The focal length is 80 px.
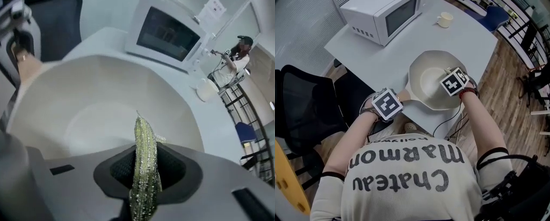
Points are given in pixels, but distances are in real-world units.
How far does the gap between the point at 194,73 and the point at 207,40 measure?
29.8 cm

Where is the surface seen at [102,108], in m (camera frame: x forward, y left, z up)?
(0.184, 0.081, 0.005)

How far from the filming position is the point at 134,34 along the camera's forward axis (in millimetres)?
248

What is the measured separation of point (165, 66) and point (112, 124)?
0.384m

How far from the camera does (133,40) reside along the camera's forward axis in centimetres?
27.0

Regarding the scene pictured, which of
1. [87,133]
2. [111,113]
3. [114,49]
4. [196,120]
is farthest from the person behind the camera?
[114,49]

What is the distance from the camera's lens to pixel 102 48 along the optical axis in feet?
0.948

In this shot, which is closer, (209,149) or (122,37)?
(209,149)

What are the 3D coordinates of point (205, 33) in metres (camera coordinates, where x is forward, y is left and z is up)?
(0.192, -0.298, 0.348)

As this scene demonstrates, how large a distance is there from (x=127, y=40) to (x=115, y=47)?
79 millimetres

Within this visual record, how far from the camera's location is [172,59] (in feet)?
1.127

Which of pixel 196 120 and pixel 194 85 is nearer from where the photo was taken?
pixel 196 120

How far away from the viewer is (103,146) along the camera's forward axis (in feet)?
0.485

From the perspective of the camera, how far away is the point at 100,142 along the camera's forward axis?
151 mm

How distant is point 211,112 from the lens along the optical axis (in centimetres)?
30.5

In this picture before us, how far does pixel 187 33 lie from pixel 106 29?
0.573m

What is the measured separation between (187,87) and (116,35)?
0.537 m

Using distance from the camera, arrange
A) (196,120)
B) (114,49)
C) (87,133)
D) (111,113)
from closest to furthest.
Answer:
(87,133) → (111,113) → (196,120) → (114,49)

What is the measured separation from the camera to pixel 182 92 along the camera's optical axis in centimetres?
30.3

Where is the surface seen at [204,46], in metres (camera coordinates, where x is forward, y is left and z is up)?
(0.247, -0.328, 0.315)

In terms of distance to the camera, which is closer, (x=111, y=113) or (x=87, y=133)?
(x=87, y=133)

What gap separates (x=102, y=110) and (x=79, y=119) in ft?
0.171

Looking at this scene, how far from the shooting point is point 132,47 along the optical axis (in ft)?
0.980
